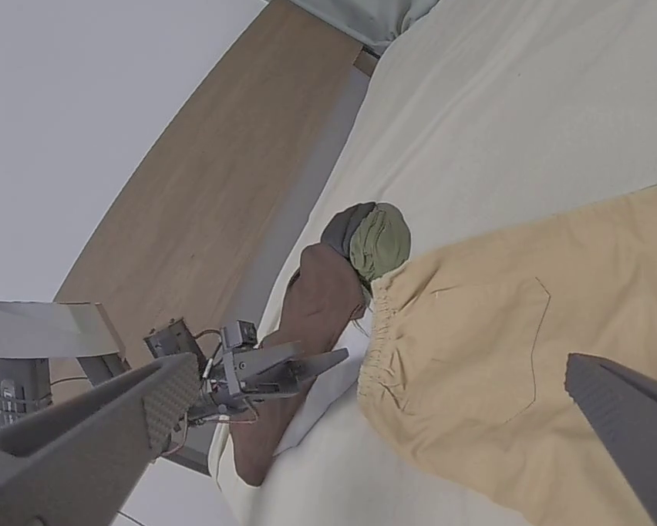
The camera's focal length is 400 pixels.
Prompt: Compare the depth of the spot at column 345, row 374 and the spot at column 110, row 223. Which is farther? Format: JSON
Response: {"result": "spot at column 110, row 223"}

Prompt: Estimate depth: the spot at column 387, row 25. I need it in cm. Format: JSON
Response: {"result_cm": 125.0}

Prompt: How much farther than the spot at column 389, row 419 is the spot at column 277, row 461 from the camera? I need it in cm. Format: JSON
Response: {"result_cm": 24.8}

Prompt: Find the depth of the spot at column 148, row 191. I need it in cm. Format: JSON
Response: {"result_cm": 104.3}

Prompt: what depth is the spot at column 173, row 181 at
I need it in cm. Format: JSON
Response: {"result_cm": 106.9}

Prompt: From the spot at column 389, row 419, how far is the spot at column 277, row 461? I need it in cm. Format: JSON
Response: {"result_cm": 32.8}

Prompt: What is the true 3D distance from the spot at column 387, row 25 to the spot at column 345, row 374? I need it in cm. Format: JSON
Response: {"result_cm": 123.1}

